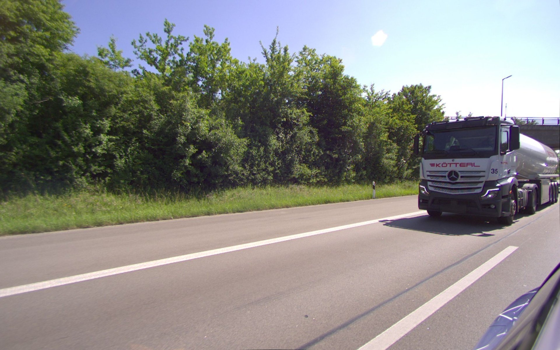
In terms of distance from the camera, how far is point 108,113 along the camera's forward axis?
39.7ft

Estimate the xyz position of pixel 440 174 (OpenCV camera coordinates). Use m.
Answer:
(5.32, 0.09, 9.40)

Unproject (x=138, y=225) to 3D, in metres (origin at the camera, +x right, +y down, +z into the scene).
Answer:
(-4.00, 1.49, 8.42)

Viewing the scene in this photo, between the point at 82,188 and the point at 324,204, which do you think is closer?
the point at 82,188

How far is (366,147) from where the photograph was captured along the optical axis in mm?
24814

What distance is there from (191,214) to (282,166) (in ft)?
27.4

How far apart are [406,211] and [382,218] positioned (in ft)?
8.09

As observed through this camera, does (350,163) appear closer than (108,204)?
No

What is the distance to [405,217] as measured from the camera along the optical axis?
9.84 metres

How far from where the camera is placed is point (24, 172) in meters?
10.1

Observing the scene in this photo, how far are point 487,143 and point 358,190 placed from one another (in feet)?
29.5

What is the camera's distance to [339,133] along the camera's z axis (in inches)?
1057

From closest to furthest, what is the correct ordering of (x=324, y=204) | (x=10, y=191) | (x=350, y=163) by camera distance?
(x=10, y=191) < (x=324, y=204) < (x=350, y=163)

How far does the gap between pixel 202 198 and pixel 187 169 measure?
1.47m

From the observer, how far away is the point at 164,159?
13.4 m

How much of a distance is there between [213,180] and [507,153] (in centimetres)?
1145

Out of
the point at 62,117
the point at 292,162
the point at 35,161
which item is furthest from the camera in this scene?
the point at 292,162

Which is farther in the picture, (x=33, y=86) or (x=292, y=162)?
(x=292, y=162)

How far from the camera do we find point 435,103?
32.9 meters

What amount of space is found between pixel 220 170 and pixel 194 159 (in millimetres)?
1310

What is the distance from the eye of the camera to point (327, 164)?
21.5 metres

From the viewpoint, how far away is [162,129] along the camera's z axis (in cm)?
1359

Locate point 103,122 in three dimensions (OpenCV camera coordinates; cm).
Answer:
(-679, -187, 1138)
